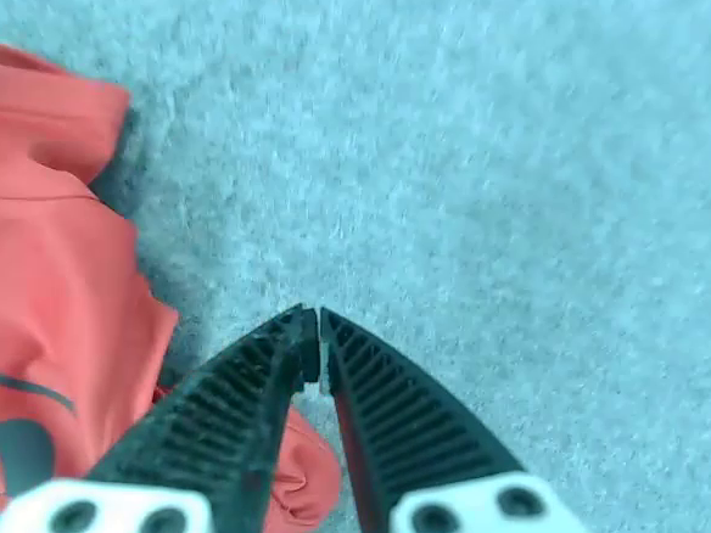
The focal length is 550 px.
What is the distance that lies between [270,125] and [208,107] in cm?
3.1

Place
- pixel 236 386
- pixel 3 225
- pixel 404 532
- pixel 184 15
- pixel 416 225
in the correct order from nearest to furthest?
pixel 404 532 < pixel 236 386 < pixel 3 225 < pixel 184 15 < pixel 416 225

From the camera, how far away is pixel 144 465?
8.5 cm

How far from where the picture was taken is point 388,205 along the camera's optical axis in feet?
0.990

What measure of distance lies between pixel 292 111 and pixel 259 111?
1.7 cm

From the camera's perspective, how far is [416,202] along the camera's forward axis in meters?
0.307

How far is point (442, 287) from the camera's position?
31.5cm

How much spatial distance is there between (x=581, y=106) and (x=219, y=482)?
12.66 inches

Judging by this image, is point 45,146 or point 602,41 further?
point 602,41

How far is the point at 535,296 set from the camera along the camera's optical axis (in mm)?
335

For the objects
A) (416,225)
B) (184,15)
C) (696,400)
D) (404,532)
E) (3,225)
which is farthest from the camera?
(696,400)

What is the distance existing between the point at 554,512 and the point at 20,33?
28.2 centimetres

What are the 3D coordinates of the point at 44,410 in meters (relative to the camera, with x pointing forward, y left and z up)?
(0.213, 0.119, -0.055)

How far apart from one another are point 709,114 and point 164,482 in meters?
0.402

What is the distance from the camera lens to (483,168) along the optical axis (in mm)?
317

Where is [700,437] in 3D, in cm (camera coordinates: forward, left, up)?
(38.1, -23.4, -11.6)

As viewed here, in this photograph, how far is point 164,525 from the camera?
0.075 m

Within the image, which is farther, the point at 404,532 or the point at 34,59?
the point at 34,59

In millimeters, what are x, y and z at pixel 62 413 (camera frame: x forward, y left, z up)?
(214, 112, -56)

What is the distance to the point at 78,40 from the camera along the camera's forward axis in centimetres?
25.2

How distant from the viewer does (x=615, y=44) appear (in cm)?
33.7

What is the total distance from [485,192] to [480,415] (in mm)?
131

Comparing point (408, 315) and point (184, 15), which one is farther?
point (408, 315)
